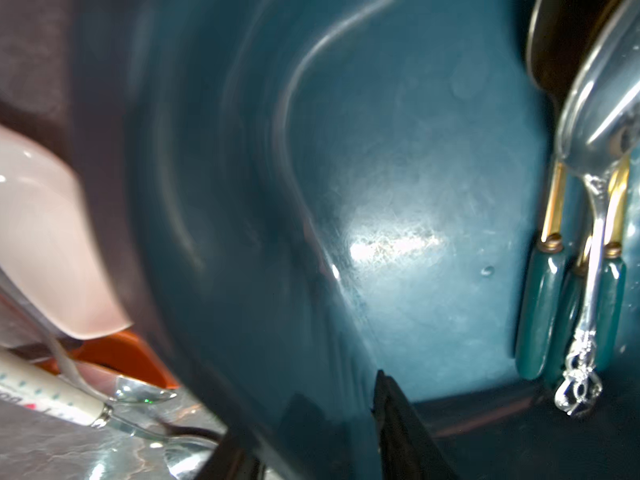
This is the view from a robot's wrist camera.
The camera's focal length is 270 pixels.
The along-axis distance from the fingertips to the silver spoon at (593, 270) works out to 3.0 cm.
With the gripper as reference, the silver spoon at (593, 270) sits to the right.
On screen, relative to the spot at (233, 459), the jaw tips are higher.
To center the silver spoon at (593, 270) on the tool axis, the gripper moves 10.9 cm to the right and 2.7 cm up.
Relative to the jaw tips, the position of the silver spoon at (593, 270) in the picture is higher.
